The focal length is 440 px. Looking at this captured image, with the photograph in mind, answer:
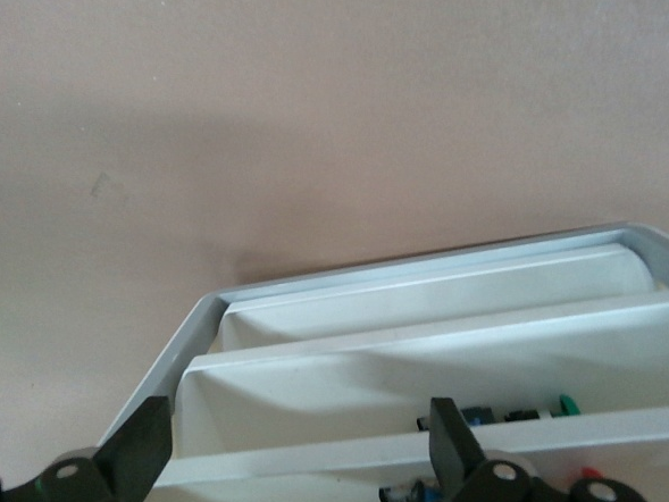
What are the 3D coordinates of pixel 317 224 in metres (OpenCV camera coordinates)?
(-0.011, -0.017, 0.292)

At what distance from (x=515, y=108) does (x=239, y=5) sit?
0.549ft

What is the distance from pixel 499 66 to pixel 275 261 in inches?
7.18

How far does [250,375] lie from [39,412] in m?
0.283

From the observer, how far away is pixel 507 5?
0.235m

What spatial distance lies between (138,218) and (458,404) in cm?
23.7

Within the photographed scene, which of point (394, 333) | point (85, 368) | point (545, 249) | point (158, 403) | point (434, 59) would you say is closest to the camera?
point (158, 403)

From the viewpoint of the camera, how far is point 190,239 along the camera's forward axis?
30.5 cm

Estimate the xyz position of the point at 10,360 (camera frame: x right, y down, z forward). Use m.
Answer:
(-0.273, 0.093, 0.364)

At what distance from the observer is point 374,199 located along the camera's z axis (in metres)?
0.282

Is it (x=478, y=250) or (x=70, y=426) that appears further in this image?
(x=70, y=426)

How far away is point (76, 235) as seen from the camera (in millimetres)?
313

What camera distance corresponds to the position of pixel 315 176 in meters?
0.280

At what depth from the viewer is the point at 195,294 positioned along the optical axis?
321 millimetres

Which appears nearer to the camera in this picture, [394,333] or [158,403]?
[158,403]

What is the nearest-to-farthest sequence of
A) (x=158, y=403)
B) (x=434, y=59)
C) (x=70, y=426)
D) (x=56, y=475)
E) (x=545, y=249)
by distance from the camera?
(x=56, y=475) < (x=158, y=403) < (x=434, y=59) < (x=545, y=249) < (x=70, y=426)

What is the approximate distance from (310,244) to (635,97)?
8.14 inches

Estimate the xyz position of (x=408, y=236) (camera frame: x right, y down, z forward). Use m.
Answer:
(0.048, -0.009, 0.289)

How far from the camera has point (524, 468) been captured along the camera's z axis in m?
0.113

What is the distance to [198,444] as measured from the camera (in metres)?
0.218

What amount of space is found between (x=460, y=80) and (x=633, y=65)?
0.091 m

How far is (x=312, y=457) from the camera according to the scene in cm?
15.8

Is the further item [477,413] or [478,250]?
[478,250]
